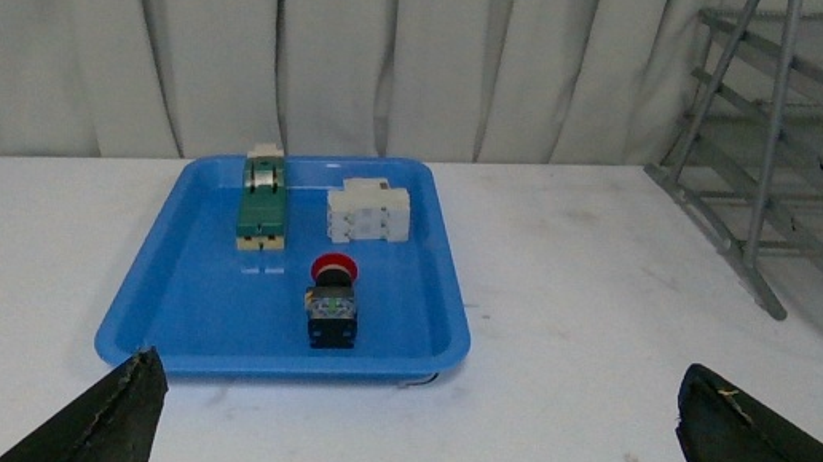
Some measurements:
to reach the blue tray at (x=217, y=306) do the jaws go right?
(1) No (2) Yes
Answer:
(1) No
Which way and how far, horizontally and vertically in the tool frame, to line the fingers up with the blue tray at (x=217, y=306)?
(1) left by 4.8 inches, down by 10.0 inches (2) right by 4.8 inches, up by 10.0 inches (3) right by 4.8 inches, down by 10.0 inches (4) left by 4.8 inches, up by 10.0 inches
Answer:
(1) left by 4.8 inches, down by 10.0 inches
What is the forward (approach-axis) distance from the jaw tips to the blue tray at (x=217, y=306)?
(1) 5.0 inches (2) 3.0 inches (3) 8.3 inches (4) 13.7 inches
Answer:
(4) 13.7 inches
